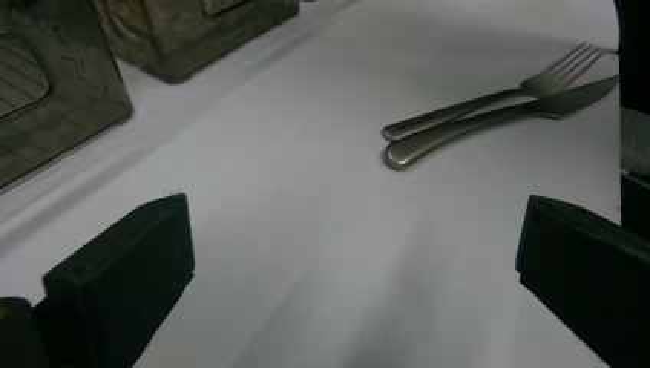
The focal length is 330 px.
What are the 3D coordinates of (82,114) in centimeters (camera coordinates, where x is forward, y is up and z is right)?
(16.9, 3.6, -12.5)

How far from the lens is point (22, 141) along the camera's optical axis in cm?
15.2

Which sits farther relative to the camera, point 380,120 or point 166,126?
point 380,120

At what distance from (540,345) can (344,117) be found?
154 mm

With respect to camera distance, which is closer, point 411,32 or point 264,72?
point 264,72

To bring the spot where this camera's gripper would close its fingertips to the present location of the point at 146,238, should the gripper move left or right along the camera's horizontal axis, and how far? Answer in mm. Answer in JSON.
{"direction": "left", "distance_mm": 47}

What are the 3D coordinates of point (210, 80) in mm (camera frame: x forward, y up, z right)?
(226, 71, -78)

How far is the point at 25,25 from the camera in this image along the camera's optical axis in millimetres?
134

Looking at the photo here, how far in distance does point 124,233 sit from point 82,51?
13.6 cm

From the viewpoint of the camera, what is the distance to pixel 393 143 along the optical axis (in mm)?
195

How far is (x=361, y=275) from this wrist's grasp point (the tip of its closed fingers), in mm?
46

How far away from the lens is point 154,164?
0.17 metres

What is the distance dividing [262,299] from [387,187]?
0.281 feet

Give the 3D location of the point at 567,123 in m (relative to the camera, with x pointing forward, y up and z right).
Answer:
(0.228, 0.042, 0.168)

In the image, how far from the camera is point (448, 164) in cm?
19.4

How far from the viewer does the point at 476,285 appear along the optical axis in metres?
0.15

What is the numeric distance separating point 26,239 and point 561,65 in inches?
14.91

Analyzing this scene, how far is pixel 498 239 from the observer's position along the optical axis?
0.535 feet

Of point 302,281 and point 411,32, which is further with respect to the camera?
point 411,32

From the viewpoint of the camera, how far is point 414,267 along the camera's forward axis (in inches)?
5.91

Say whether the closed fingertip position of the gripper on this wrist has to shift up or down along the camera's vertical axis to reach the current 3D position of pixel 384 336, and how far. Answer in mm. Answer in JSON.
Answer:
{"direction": "down", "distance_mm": 52}

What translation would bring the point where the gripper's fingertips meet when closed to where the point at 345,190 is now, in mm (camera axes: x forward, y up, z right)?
(62, 4, 1)

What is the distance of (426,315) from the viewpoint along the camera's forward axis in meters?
0.14

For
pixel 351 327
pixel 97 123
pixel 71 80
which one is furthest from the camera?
pixel 97 123

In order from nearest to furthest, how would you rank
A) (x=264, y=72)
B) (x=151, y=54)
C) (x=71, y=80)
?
(x=71, y=80)
(x=151, y=54)
(x=264, y=72)

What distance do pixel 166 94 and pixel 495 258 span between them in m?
0.21
